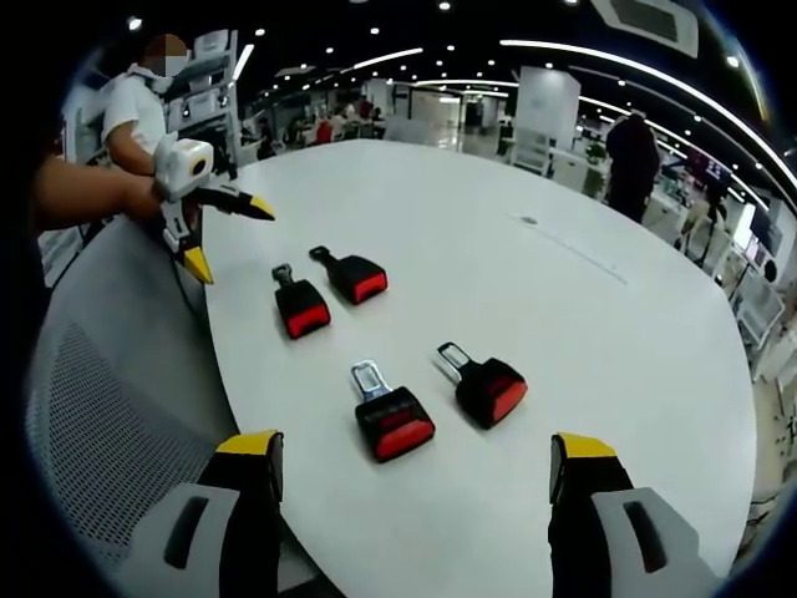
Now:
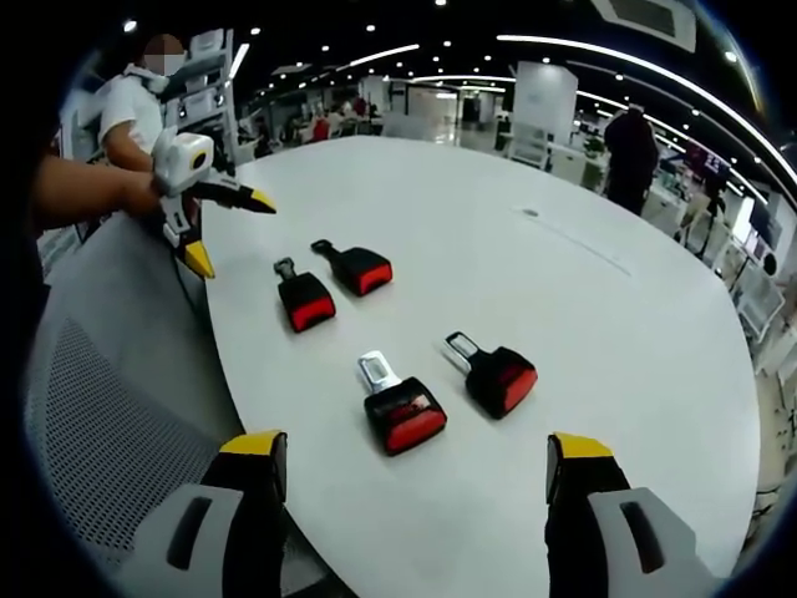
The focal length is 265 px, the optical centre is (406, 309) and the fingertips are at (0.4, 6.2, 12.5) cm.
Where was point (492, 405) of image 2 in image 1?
[481, 415]
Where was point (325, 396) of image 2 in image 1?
[319, 403]
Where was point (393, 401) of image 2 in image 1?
[384, 409]
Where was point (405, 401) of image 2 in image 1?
[395, 410]
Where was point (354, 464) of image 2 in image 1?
[345, 469]
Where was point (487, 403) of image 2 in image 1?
[476, 413]
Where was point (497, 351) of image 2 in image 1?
[488, 362]
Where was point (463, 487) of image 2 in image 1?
[452, 494]
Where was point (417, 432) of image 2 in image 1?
[406, 441]
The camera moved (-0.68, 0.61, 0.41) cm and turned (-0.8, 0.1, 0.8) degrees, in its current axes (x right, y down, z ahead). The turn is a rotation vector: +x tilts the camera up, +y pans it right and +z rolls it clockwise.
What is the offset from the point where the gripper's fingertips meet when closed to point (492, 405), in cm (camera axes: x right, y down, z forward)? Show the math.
Same point in image 1: (481, 415)
Lens distortion: too large to triangulate
Depth by eye ≈ 19.4 cm
Right of the camera ≈ 6.9 cm
Down from the camera ≈ 7.6 cm
From the fingertips = (right, down, depth) - fingertips = (6.9, 7.6, 19.4) - (0.4, 6.2, 12.5) = (6.5, 1.4, 6.9) cm
Between the fingers? no
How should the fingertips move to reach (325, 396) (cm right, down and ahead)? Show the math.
Same point in image 1: (319, 403)
Lens distortion: small
Without the rotation = (319, 403) rotated by (0.8, -0.1, -0.8) degrees = (320, 400)
Parallax in x = 320 - 325 = -5 px, too small to triangulate
Depth by eye ≈ 21.3 cm
Right of the camera ≈ -7.0 cm
Down from the camera ≈ 7.5 cm
From the fingertips = (right, down, depth) - fingertips = (-7.0, 7.5, 21.3) - (0.4, 6.2, 12.5) = (-7.4, 1.3, 8.8) cm
Between the fingers? no
